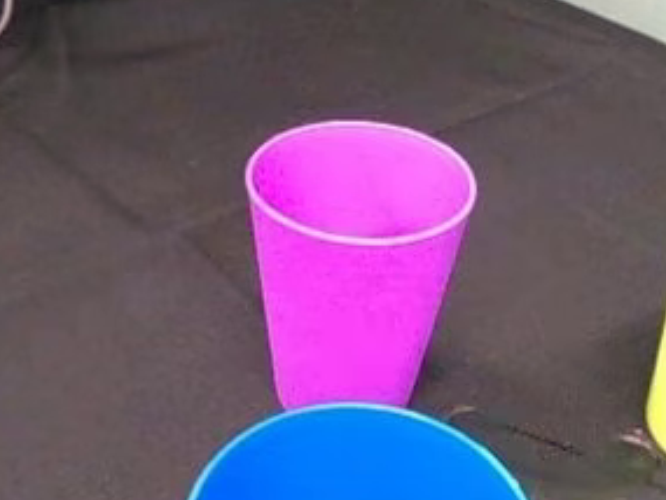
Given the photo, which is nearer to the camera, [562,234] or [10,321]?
[10,321]

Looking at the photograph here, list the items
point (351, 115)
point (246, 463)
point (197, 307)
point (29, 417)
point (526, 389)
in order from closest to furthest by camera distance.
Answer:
point (246, 463), point (29, 417), point (526, 389), point (197, 307), point (351, 115)

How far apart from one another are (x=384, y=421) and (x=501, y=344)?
0.159m

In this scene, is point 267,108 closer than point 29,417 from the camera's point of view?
No

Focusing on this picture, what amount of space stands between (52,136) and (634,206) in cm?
26.5

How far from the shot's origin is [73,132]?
1.420 feet

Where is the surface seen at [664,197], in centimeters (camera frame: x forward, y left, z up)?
(41.4, -14.6, 2.3)

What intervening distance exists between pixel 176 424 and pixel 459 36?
337 millimetres

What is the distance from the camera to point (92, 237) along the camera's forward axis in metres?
0.365

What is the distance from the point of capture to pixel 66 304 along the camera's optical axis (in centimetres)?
33.1

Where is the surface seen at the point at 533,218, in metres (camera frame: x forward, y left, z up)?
(0.394, -0.084, 0.013)

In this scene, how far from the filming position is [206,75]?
48.7 cm

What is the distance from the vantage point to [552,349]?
1.073 feet

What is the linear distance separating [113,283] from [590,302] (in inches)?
7.05

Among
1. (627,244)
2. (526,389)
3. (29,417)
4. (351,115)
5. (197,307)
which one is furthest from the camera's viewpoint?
(351,115)

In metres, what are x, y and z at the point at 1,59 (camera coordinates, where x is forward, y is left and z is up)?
(0.492, 0.179, 0.103)

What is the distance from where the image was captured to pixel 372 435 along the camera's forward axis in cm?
17.8

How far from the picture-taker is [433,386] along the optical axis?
308mm

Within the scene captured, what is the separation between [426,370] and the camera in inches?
12.35

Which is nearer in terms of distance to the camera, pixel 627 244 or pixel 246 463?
pixel 246 463

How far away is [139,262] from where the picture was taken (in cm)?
35.4

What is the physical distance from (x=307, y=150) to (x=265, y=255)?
0.136 feet

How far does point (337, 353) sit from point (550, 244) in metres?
0.152
